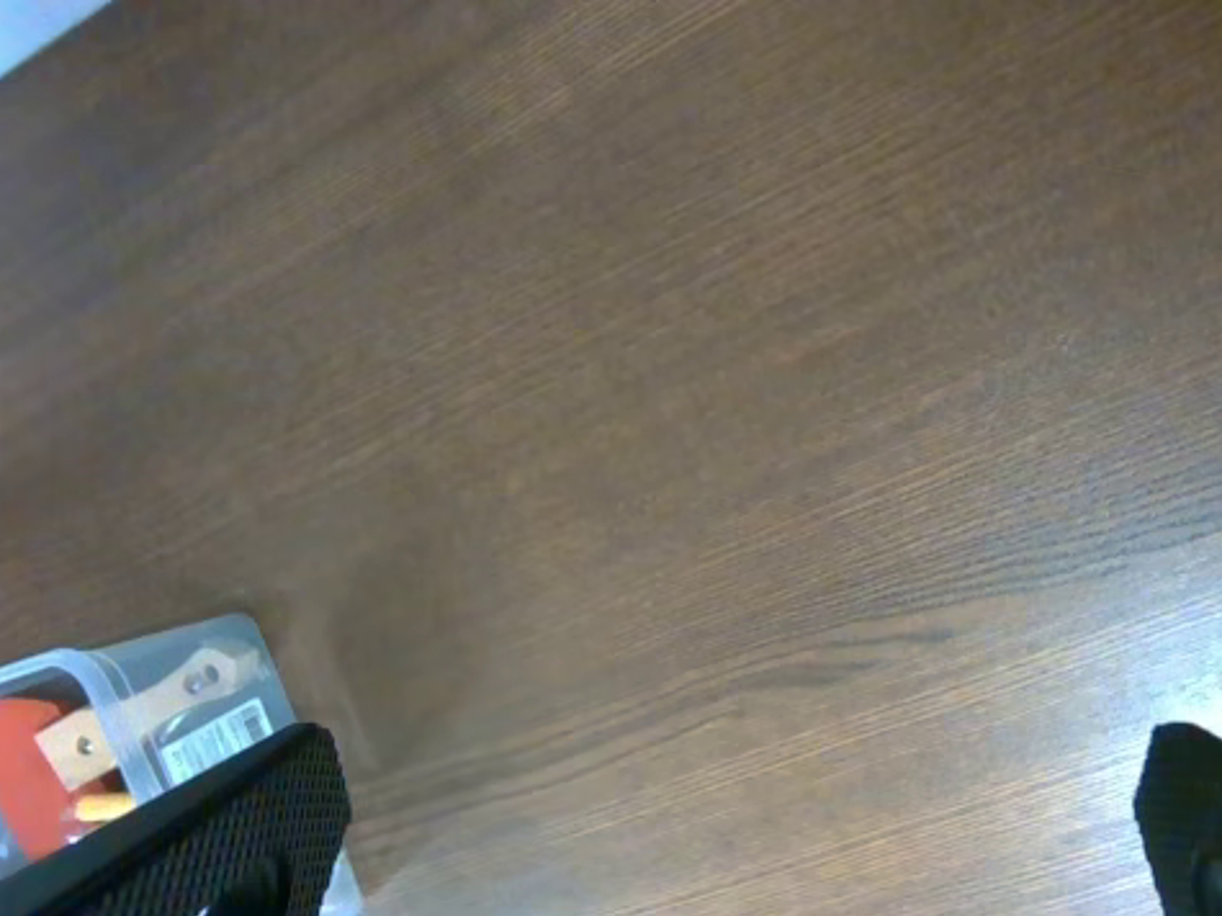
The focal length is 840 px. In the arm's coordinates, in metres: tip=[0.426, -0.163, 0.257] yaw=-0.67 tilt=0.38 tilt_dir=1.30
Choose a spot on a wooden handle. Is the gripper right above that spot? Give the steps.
Wooden handle: at (214, 672)
Going straight down, the gripper lands at: (830, 494)
Offset right in the picture ~ -0.268 m
Offset up in the picture ~ -0.082 m
Picture right, in the arm's axes = (cos(yaw), sin(yaw)) = (cos(-0.67), sin(-0.67)) = (0.784, -0.621)
Picture up, in the arm's axes = (-sin(yaw), cos(yaw)) = (0.621, 0.784)
Move = offset right * picture right + offset up * picture up = -0.268 * (0.784, -0.621) + (-0.082) * (0.621, 0.784) = (-0.261, 0.102) m
Goal = tip + move = (0.426, -0.163) + (-0.261, 0.102) = (0.165, -0.061) m
Distance to move = sqrt((-0.261)**2 + 0.102**2) = 0.280 m
Lined up (within 0.02 m)? 0.280 >= 0.02, so no
